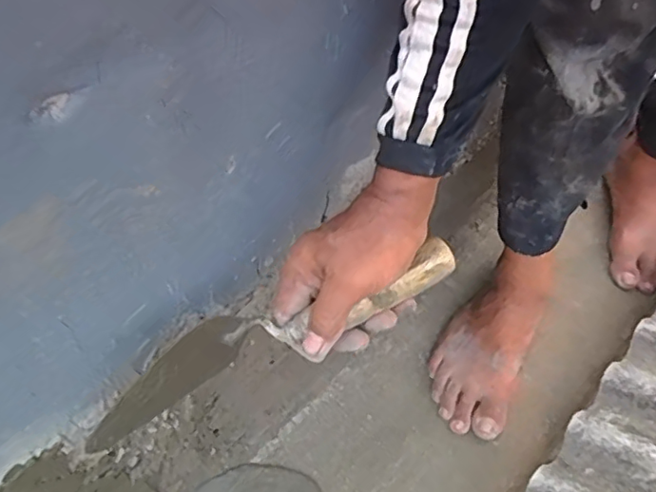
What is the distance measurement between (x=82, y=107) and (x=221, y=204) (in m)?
0.157

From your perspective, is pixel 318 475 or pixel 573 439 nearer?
pixel 573 439

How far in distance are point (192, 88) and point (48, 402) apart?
25.7 cm

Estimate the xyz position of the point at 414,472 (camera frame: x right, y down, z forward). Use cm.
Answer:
(9.9, 26.1, 65.1)

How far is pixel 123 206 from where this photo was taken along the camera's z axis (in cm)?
35.3

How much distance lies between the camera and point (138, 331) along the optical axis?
0.446m

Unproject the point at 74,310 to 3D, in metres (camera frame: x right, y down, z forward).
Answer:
(-0.171, 0.043, 0.383)

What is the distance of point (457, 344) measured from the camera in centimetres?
71.4

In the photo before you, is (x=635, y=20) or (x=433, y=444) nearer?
(x=635, y=20)

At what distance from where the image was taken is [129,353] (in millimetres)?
453

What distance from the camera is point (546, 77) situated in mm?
524

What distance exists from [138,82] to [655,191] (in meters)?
0.771

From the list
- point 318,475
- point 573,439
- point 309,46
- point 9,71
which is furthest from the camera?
point 318,475

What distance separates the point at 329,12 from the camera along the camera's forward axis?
1.295 ft

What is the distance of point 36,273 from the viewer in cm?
33.7

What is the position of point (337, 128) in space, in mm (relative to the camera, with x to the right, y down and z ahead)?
(9, -103, 495)

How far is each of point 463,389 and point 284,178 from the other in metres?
0.370

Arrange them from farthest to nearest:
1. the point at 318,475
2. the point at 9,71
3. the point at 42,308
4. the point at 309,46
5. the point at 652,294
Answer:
1. the point at 652,294
2. the point at 318,475
3. the point at 309,46
4. the point at 42,308
5. the point at 9,71

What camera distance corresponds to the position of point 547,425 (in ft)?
2.229

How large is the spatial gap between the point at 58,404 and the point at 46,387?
27 millimetres

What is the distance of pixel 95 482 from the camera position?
50.9cm

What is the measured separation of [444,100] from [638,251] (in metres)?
0.570
